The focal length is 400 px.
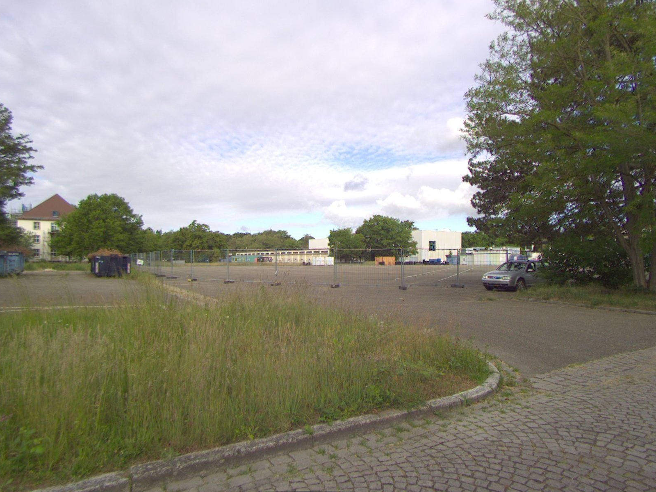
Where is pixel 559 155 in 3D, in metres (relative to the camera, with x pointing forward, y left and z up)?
(14.27, -7.88, 2.96)

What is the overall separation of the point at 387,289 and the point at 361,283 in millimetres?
3229

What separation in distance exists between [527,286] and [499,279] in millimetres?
1687

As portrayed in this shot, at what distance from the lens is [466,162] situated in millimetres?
24893

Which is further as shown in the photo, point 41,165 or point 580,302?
point 41,165

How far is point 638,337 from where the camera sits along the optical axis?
8156mm

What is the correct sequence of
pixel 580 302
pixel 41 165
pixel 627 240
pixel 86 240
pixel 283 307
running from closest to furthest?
pixel 283 307
pixel 580 302
pixel 627 240
pixel 86 240
pixel 41 165

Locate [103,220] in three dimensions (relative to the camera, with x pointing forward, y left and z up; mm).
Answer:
(69652, 40023, 4275)

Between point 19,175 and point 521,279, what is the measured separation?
271ft

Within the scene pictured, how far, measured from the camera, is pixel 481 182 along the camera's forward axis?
2403cm

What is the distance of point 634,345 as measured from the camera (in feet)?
24.9

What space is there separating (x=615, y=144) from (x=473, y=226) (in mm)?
12466

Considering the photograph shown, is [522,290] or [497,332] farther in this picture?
[522,290]

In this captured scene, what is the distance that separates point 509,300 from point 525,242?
11848 millimetres

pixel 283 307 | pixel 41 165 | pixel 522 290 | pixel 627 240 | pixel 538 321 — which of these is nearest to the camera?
pixel 283 307

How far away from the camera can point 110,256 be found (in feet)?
95.6

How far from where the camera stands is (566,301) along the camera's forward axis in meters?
14.2

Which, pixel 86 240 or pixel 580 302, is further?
pixel 86 240

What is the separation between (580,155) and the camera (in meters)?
16.1

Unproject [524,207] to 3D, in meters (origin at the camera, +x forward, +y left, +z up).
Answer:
(17.44, -8.20, 1.56)

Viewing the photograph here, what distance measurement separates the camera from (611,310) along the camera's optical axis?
12.0 metres

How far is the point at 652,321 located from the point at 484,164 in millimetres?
15800

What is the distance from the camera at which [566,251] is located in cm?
1658
